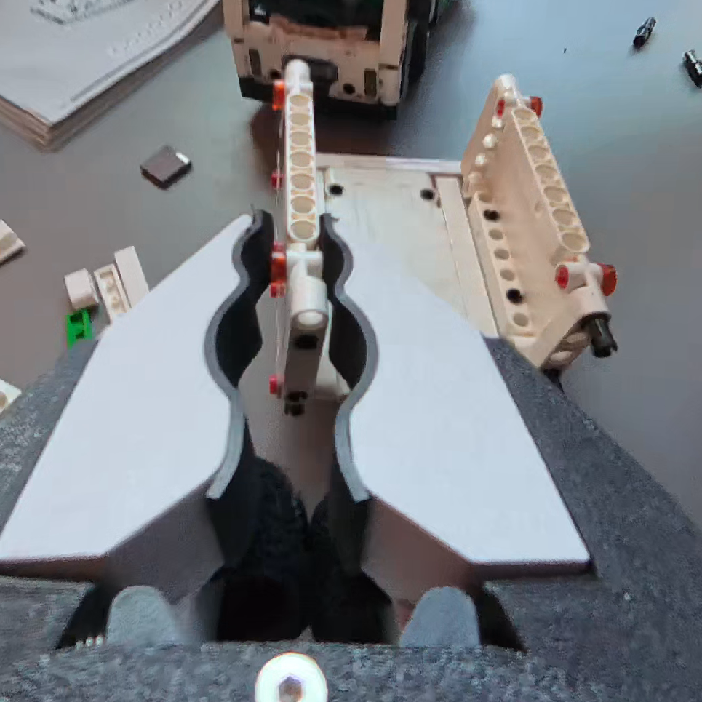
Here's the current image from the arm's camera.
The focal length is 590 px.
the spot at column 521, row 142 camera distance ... 6.3 in
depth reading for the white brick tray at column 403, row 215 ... 7.1 in
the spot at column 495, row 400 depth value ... 3.5 in
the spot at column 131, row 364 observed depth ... 3.5 in
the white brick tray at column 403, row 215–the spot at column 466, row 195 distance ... 0.8 in
